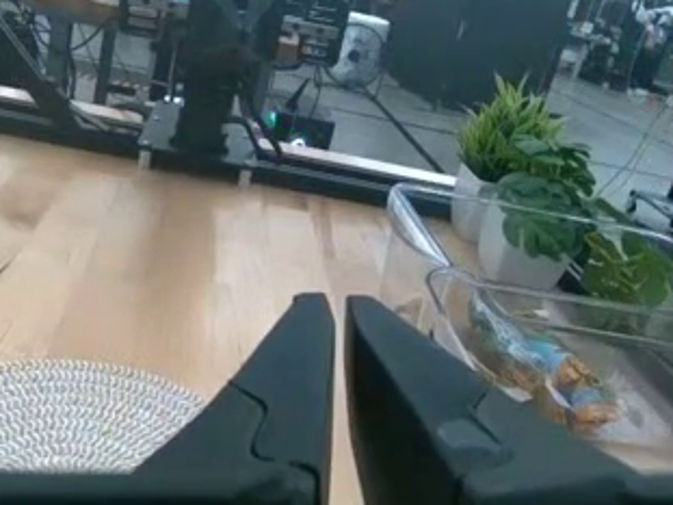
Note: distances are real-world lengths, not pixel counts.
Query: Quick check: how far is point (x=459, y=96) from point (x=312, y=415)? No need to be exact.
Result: 4.36 m.
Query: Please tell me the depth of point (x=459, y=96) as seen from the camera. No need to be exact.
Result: 4.27 m.
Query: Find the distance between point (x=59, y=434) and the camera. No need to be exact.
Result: 0.33 m.
